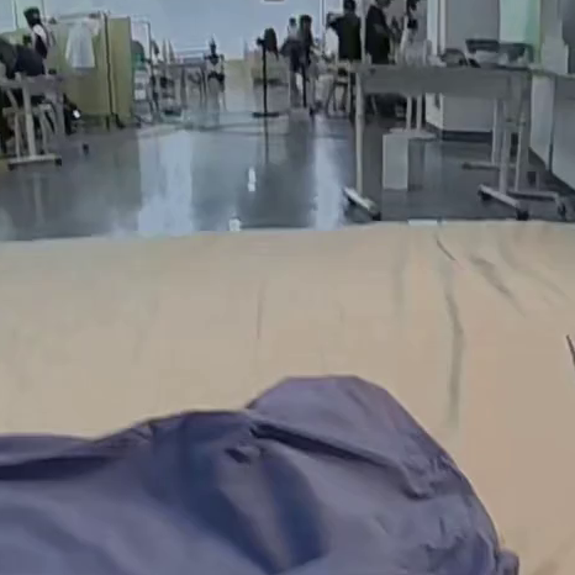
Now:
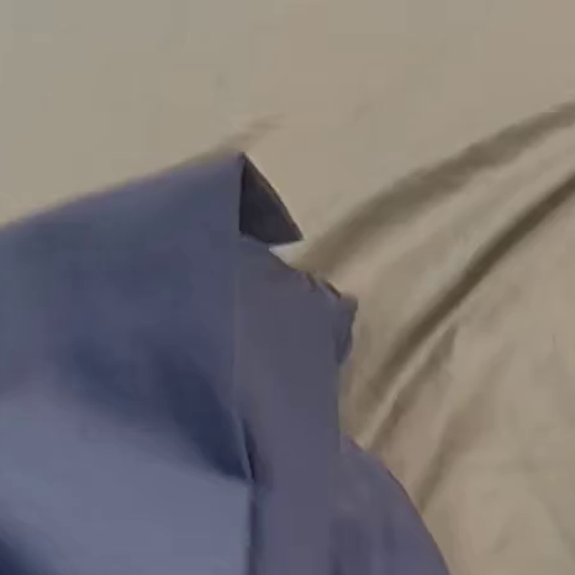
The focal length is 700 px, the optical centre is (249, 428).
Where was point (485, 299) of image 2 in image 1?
out of view
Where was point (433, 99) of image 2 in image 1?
out of view
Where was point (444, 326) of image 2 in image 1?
out of view
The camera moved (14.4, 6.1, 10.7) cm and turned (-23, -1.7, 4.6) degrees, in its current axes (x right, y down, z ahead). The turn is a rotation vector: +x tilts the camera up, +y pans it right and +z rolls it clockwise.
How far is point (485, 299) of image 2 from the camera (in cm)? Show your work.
In image 1: out of view, so can't triangulate
Depth ≈ 18.6 cm
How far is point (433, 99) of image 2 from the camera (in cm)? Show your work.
In image 1: out of view, so can't triangulate
Depth ≈ 25.7 cm
